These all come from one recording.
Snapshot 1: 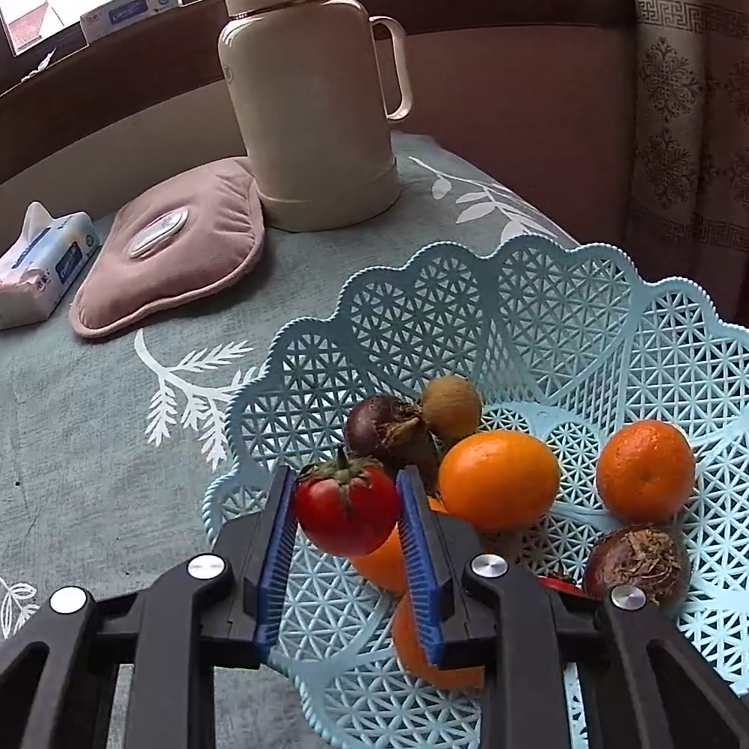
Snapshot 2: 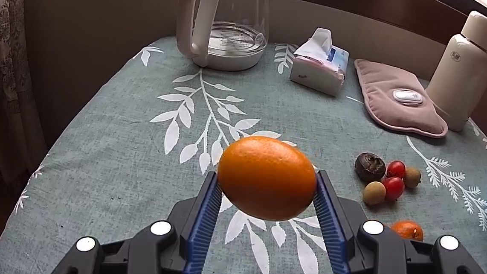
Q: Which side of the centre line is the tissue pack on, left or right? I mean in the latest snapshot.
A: Right.
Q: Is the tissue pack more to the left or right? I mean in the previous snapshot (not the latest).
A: Left.
